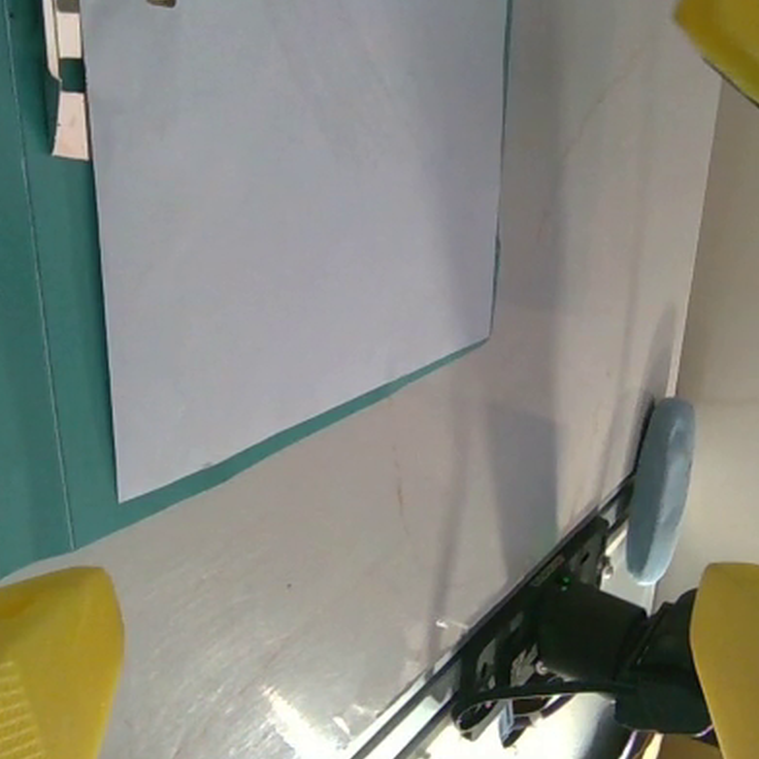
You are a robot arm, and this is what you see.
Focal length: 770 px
Where does the white sheet at pixel x=299, y=121 sit, left or right, with respect to the gripper? Tell me briefly. -> The answer is left.
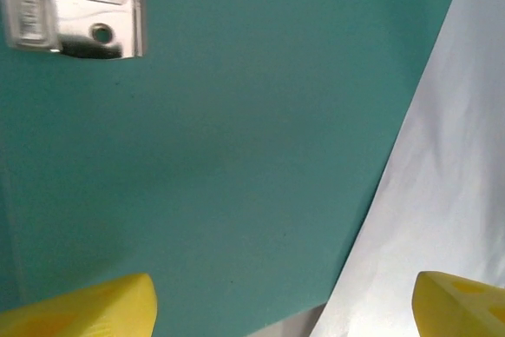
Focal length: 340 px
Where does the shiny metal clip at pixel x=68, y=4 sit, left or right, with respect to the gripper? Tell me briefly. -> The answer is left.
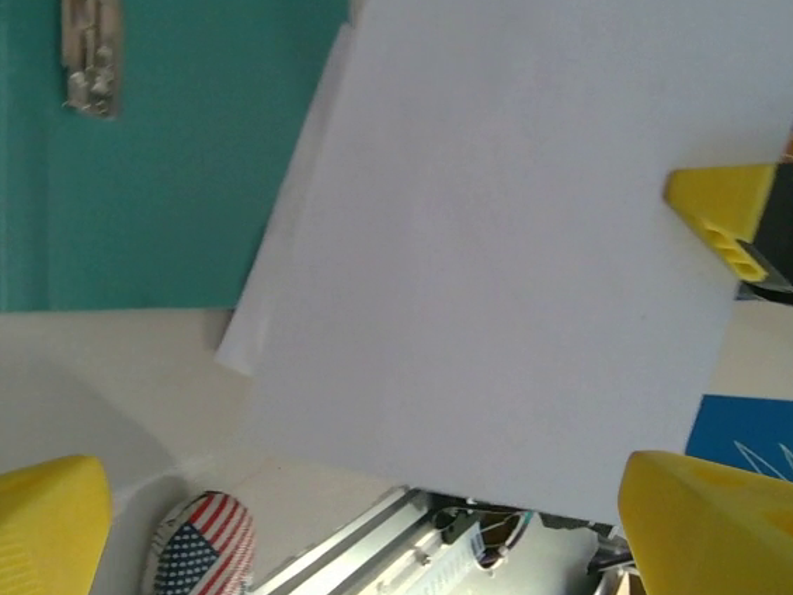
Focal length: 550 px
Where does the paper at pixel x=501, y=317 sit, left or right, with respect to the gripper? Tell me briefly. -> The answer is right.
